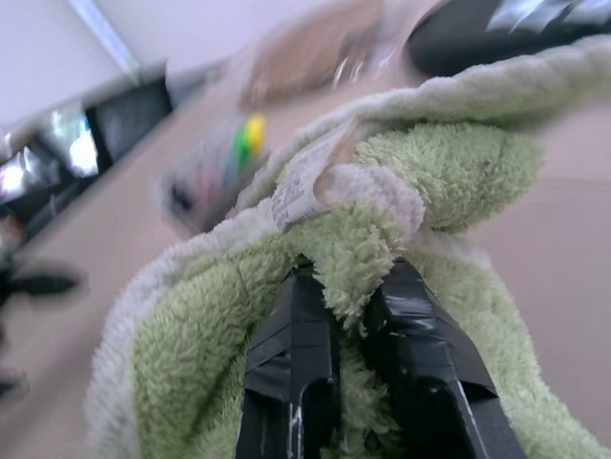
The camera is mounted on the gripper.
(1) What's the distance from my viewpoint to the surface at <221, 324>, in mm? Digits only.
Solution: 85
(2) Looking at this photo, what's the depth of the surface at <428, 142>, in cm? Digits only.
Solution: 9.1
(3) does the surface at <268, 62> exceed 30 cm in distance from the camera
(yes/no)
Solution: yes
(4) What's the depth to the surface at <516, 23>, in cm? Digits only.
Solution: 29.0
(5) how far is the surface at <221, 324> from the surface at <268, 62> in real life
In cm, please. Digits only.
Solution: 49.4
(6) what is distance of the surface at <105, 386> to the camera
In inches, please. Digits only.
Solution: 3.4
